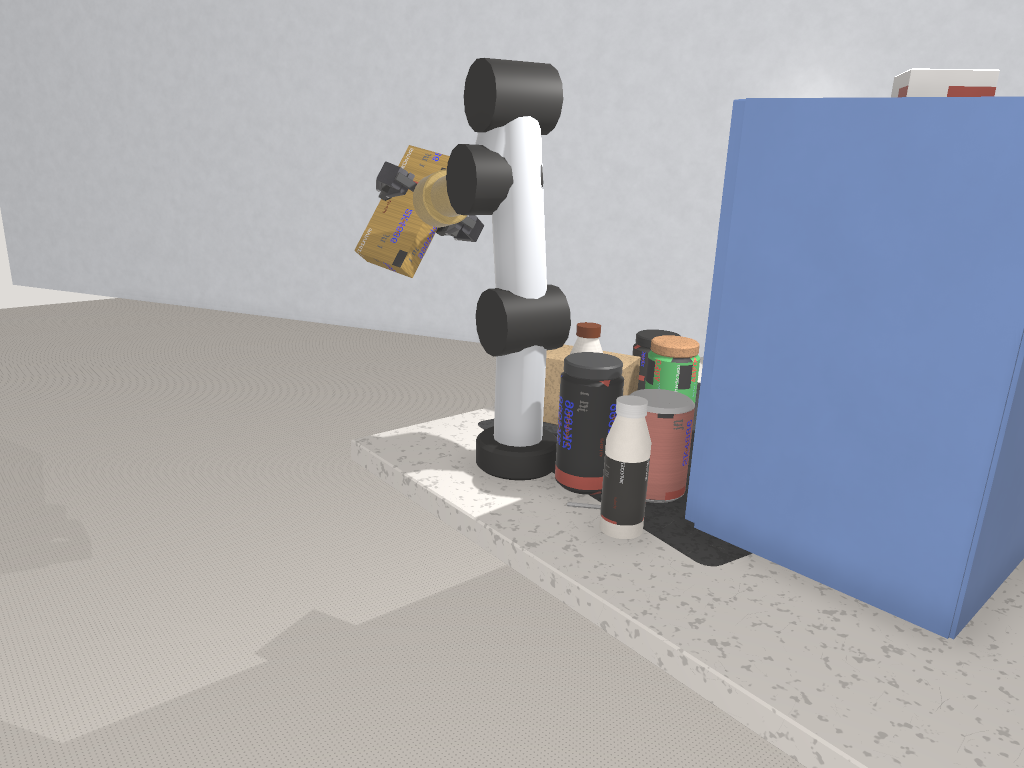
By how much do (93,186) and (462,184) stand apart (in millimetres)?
4419

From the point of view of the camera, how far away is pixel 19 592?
5.690 feet

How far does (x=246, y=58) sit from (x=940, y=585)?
4.121 m

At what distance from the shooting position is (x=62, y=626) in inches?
63.95

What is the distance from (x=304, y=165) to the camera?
3.987 m

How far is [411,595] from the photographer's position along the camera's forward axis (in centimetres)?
177.9

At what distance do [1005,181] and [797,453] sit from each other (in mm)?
272

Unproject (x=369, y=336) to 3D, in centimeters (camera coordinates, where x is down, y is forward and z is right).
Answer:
(-24.4, 398.5, -73.1)

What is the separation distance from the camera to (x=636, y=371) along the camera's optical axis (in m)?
1.064

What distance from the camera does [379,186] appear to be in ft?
3.376

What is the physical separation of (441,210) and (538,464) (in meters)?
0.338

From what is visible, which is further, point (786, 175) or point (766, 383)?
point (766, 383)

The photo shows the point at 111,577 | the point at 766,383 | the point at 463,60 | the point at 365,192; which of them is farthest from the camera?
the point at 365,192

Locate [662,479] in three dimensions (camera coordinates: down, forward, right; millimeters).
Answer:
(103, 838, 162)

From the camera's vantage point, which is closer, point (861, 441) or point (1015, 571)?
point (861, 441)

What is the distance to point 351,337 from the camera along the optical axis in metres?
3.953

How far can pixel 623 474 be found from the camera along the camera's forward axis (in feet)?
2.462
